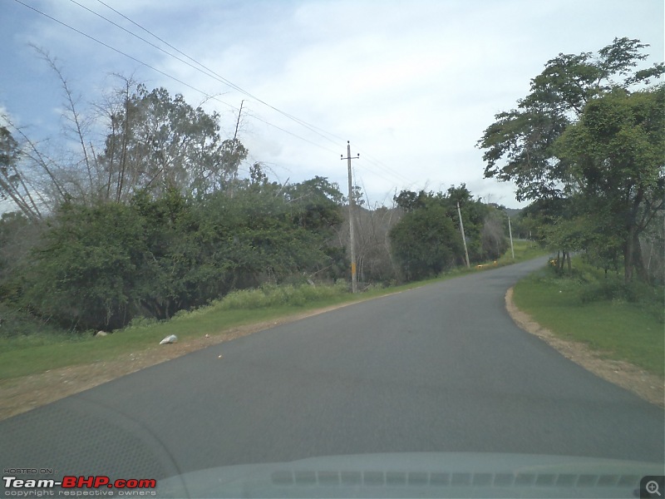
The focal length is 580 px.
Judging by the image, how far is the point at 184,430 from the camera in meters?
6.54

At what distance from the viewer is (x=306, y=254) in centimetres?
3130

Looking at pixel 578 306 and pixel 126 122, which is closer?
pixel 578 306

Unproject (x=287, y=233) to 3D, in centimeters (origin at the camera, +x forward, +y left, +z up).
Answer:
(3083, 241, 86)

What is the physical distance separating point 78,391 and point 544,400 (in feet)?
22.7

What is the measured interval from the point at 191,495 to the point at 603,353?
8924 millimetres

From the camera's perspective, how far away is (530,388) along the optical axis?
26.8 feet

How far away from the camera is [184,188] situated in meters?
31.8

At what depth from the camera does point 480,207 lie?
2773 inches

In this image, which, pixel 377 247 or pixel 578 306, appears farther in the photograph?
pixel 377 247

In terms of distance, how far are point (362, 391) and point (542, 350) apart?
4840 mm

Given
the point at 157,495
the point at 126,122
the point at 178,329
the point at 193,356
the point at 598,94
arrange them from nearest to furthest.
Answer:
the point at 157,495 → the point at 193,356 → the point at 178,329 → the point at 598,94 → the point at 126,122

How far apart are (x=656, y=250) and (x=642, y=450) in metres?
27.6

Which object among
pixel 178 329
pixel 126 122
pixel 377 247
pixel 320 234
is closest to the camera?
pixel 178 329

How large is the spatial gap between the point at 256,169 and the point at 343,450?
105 feet

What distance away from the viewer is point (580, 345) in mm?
11914

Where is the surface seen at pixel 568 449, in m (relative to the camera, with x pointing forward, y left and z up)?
(5.64, -2.30, -1.94)

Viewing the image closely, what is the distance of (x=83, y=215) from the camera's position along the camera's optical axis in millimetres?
24109

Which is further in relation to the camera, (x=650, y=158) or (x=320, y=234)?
(x=320, y=234)

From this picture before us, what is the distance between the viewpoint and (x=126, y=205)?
88.7 feet

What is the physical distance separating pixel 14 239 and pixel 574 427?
94.5 feet

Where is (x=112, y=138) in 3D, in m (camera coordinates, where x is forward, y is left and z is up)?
(30.30, 11.48, 5.80)

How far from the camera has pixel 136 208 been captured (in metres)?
25.9
